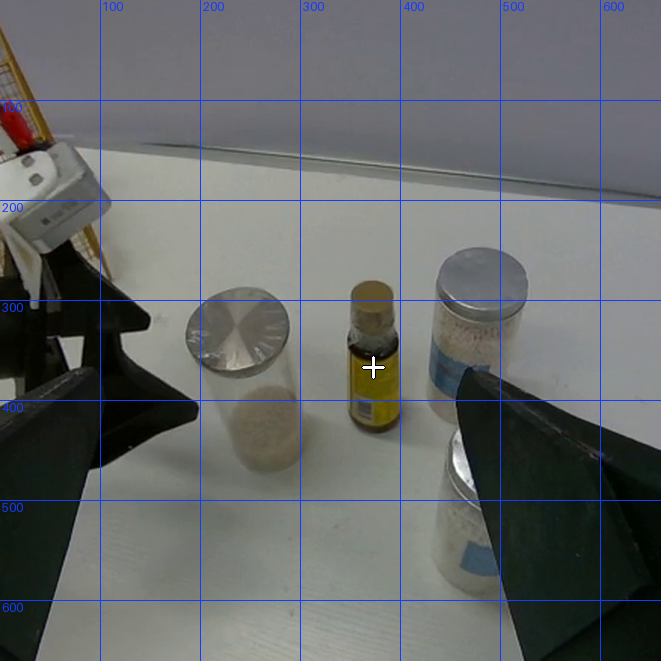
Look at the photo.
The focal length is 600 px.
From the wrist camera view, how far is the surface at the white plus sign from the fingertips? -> 27.9 cm
